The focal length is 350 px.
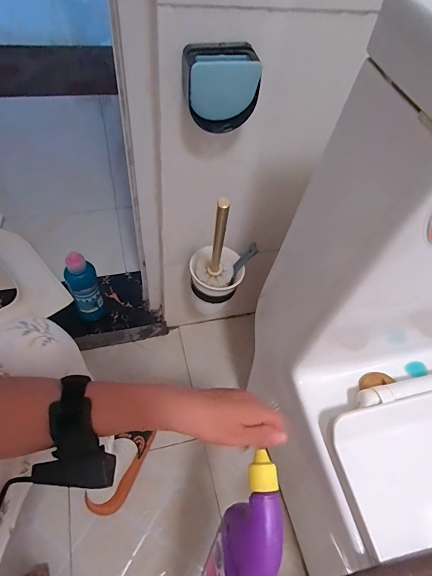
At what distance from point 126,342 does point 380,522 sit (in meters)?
0.675

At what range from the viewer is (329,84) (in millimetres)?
478

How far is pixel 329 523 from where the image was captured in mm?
697

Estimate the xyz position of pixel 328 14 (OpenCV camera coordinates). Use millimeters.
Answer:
(133, -325, 413)

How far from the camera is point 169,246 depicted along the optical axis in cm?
68.7

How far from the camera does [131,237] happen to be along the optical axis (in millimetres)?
1090

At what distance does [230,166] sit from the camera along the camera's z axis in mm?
561

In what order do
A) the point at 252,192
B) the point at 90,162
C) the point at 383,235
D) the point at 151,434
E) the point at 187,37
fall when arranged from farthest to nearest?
the point at 90,162 > the point at 151,434 > the point at 252,192 > the point at 187,37 > the point at 383,235

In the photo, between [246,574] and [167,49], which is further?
[167,49]

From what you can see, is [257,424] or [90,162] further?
[90,162]

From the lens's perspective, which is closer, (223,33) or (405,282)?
(223,33)

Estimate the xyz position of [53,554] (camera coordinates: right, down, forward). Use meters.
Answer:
(-0.310, 0.512, 0.668)

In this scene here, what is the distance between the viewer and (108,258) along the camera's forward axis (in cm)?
114.2

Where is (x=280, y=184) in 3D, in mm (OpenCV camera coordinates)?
(112, -180, 603)

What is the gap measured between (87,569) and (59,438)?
0.537 m

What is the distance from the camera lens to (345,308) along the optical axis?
21.29 inches

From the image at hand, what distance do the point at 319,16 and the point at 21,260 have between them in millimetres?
815

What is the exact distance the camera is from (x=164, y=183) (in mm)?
569

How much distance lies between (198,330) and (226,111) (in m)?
0.612

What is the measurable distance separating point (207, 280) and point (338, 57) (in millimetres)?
385

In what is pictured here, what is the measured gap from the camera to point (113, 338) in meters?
0.888

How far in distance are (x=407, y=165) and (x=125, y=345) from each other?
2.593ft

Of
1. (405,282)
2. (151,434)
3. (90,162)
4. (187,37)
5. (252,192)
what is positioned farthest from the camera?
(90,162)
